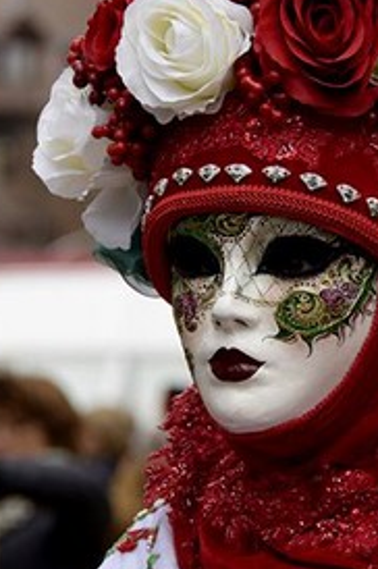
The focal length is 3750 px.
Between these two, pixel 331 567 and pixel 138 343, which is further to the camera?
pixel 138 343

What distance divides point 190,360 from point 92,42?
399 millimetres

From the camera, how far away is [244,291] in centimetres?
418

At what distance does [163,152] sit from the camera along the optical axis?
171 inches

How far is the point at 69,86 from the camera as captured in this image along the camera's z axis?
4.51 metres

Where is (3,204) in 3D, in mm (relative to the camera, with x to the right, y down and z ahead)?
(-3675, -1581, 74150)

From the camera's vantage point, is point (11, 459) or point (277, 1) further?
point (11, 459)

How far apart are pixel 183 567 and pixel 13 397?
257 inches

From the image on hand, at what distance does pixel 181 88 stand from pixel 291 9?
0.51 feet

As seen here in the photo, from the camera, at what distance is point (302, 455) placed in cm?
424

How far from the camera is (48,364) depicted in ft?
81.5

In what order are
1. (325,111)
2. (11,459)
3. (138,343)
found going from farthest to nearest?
1. (138,343)
2. (11,459)
3. (325,111)

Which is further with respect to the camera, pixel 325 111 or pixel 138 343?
pixel 138 343

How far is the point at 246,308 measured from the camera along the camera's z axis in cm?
417

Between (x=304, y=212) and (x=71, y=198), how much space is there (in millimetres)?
563

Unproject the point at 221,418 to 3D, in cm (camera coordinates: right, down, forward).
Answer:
(4, 15, 417)

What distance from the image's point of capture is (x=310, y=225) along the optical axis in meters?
4.17

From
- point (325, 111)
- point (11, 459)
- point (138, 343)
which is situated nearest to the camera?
point (325, 111)

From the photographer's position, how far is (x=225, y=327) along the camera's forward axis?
13.7 ft

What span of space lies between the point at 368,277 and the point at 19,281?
71.7 feet

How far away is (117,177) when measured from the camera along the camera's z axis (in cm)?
451

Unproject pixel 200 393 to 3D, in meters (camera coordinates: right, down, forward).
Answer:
(0.01, 0.12, 4.26)

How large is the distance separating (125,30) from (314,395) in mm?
486
